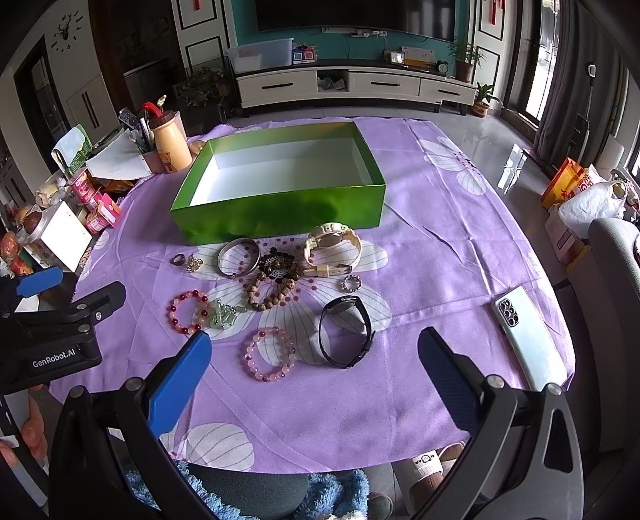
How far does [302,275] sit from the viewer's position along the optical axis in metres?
0.296

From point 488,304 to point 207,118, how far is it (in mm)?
1938

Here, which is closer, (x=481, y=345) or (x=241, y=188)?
(x=481, y=345)

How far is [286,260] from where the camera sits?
0.302 metres

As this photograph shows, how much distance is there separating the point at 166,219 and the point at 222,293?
0.693 feet

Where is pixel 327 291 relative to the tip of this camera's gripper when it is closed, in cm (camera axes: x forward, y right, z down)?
(15.0, 1.2, -0.1)

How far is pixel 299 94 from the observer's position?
1.581 m

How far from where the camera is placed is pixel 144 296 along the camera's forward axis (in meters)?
0.282

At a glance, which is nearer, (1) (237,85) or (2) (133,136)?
(2) (133,136)

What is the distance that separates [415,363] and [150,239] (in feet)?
1.401

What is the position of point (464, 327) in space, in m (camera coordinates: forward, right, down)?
(0.238, 0.169, 0.077)

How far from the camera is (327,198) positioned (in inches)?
11.12

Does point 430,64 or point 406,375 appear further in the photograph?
point 430,64

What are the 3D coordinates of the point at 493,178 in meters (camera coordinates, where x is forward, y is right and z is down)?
(1.148, 1.079, -0.497)

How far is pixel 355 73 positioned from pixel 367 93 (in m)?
0.202

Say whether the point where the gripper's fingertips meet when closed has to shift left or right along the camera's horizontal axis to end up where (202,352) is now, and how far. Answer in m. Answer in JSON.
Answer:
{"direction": "left", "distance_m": 0.051}

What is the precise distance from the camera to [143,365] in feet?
0.739

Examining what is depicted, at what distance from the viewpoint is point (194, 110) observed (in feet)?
4.757

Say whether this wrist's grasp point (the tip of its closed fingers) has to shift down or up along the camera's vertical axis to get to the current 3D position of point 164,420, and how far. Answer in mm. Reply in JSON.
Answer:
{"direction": "down", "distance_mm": 17}

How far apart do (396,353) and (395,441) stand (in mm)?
92

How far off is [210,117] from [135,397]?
6.348ft

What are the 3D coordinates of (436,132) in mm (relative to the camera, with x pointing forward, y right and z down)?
(525, 315, -334)

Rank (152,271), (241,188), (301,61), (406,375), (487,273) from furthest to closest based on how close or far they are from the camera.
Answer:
(301,61)
(241,188)
(152,271)
(487,273)
(406,375)

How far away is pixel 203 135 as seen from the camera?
0.558 metres

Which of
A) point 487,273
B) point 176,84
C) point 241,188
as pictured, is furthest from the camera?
point 176,84

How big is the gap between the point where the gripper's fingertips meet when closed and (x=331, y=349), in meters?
0.123

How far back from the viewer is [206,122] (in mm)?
1498
